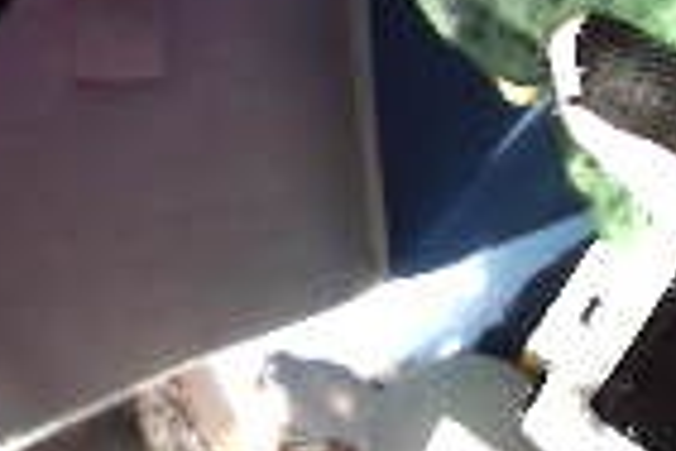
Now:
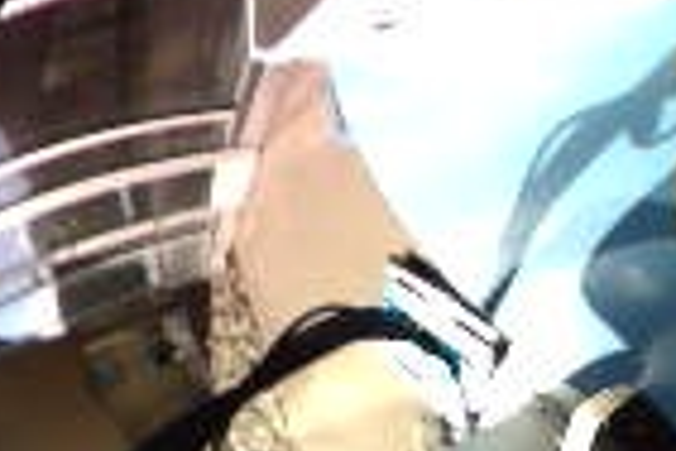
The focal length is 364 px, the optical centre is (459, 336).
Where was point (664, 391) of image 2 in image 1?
out of view
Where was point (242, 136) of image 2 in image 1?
hidden
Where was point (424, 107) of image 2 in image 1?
hidden
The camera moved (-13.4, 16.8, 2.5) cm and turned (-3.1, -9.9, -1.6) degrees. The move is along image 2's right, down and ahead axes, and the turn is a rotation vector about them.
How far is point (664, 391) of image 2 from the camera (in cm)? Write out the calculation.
In image 1: out of view, so can't triangulate
Estimated depth ≈ 25.2 cm
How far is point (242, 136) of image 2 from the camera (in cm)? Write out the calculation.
In image 1: hidden, so can't triangulate
Estimated depth ≈ 212.1 cm
